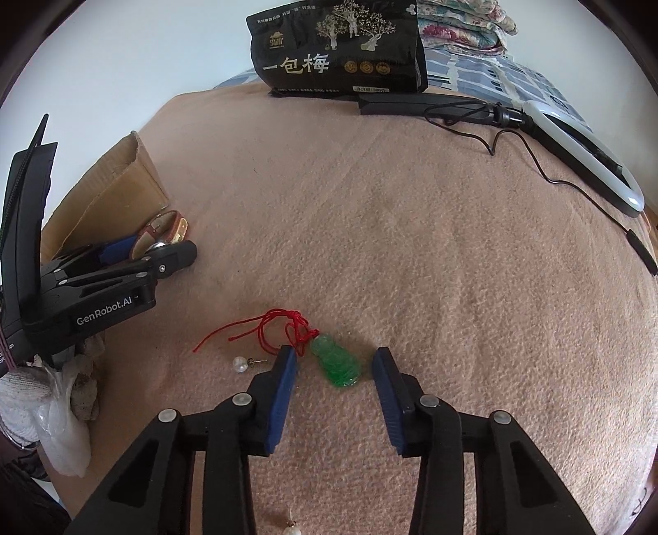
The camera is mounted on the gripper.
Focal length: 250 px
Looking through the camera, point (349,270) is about 14.5cm away.
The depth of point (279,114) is 26.2cm.
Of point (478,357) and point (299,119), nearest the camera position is point (478,357).
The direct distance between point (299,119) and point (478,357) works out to 29.0cm.
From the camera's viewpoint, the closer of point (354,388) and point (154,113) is point (354,388).
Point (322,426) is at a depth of 10.8cm.
